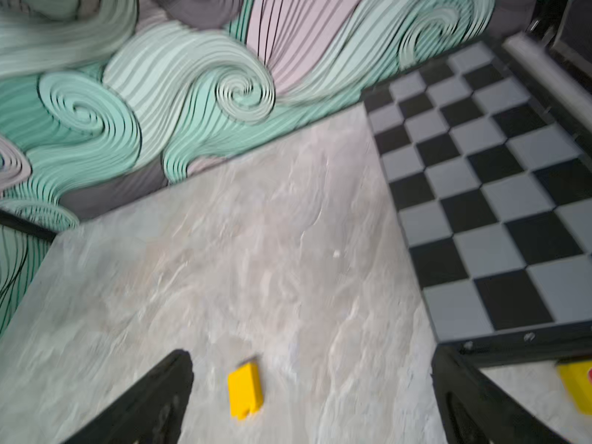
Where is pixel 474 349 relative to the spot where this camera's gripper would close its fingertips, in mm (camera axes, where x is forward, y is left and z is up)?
(92, -133, -42)

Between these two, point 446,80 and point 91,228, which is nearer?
point 446,80

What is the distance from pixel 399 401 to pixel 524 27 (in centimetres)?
47.4

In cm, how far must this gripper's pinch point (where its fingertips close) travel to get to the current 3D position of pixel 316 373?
19.3

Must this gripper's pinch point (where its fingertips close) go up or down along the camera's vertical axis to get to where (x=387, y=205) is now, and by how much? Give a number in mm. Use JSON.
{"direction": "up", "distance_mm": 69}

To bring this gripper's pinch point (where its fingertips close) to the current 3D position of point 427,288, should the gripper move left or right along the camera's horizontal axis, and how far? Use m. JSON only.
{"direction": "right", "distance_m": 0.110}

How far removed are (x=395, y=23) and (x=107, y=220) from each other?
2.324ft

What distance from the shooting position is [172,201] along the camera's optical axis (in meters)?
0.530

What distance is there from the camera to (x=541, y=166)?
0.709 ft

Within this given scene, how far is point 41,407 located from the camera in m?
0.417

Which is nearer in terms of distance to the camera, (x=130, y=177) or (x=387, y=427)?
(x=387, y=427)

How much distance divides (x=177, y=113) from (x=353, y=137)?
0.341 meters

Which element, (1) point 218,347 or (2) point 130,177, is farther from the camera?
(2) point 130,177

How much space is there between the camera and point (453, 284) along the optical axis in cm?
20.7

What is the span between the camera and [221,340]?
328mm

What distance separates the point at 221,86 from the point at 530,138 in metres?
0.451

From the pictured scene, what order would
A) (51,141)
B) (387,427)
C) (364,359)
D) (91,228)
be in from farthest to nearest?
(91,228)
(51,141)
(364,359)
(387,427)

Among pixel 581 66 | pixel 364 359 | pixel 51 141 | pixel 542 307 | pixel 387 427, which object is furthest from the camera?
pixel 51 141

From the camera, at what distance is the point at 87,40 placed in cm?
38.8

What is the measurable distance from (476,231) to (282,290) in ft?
0.721

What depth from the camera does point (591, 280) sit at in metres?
0.170

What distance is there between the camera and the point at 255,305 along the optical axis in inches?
12.97

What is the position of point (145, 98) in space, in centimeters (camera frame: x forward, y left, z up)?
(46.6, 27.3, 21.1)

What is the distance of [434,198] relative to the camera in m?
0.247

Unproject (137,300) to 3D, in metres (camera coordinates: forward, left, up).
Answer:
(0.435, 0.267, -0.124)

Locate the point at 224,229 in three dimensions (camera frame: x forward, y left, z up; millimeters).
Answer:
(422, 118, -12)

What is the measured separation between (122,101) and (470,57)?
566 mm
